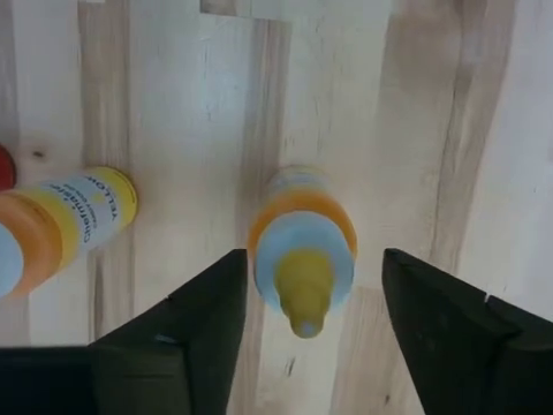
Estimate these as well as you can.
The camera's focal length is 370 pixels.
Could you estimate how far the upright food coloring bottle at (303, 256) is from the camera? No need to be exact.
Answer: Approx. 9 centimetres
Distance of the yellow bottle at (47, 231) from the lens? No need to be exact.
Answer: Approx. 13 centimetres
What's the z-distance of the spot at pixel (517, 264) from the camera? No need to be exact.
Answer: Approx. 19 centimetres
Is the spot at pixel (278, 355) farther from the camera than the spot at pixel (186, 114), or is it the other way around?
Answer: The spot at pixel (278, 355)
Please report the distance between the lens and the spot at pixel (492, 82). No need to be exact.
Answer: Approx. 17 centimetres
